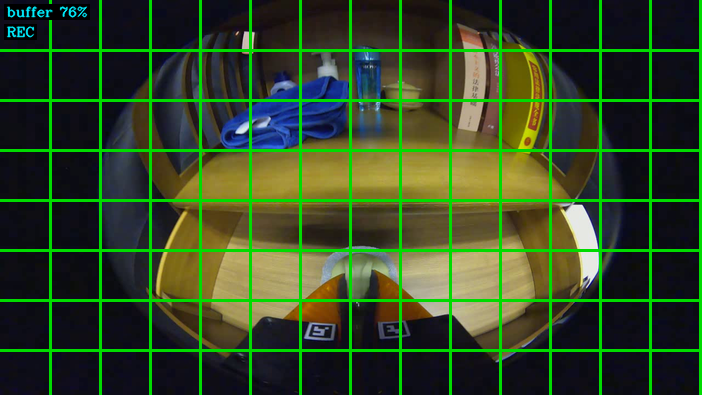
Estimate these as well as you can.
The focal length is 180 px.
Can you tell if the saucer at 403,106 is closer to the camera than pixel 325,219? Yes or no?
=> No
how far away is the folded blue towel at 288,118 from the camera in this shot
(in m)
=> 0.191m
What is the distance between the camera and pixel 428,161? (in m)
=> 0.172m
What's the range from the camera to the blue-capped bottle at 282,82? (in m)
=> 0.302m
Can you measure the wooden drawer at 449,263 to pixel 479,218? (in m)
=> 0.114m
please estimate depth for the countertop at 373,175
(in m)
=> 0.157m
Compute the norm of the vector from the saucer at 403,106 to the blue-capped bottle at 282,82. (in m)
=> 0.294m
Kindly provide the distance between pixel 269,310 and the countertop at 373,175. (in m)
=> 0.224m
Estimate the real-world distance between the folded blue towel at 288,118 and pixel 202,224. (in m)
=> 0.209m
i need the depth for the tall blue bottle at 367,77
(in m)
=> 0.288m
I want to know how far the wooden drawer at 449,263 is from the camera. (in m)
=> 0.204m
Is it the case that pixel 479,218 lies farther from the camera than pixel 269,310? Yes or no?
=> Yes
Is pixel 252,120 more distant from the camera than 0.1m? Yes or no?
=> Yes
